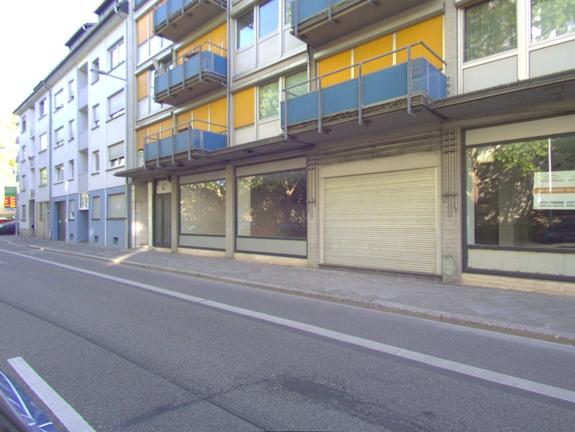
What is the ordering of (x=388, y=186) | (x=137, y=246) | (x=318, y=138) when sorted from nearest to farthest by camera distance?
1. (x=388, y=186)
2. (x=318, y=138)
3. (x=137, y=246)

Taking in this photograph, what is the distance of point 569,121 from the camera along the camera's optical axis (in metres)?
6.42

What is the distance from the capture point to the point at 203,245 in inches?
573

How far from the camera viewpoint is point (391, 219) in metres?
8.93

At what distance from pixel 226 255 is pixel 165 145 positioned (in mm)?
4729

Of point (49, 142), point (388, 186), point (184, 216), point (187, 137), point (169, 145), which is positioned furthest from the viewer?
point (49, 142)

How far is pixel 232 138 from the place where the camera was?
13.3 metres

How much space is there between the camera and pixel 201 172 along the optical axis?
1472 cm

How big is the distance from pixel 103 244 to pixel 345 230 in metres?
17.3

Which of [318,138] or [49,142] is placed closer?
[318,138]

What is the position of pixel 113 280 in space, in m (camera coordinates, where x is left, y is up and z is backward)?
(4.82, -1.72, -10.14)

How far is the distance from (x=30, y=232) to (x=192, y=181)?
2855 centimetres

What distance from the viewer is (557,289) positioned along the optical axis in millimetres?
6521

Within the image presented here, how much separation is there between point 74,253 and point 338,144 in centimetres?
1603

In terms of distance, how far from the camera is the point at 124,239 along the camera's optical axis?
19.3 metres

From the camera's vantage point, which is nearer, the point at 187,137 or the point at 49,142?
the point at 187,137

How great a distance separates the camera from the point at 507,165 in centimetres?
1153

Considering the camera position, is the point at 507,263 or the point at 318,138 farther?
the point at 318,138

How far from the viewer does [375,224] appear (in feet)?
30.2

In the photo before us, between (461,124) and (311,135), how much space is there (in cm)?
360

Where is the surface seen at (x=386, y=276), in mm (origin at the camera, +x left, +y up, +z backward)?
(-2468, -1459, -8828)

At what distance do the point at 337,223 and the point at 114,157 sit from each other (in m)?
16.2

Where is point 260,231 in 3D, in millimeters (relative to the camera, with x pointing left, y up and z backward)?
(1435, -804, -19465)
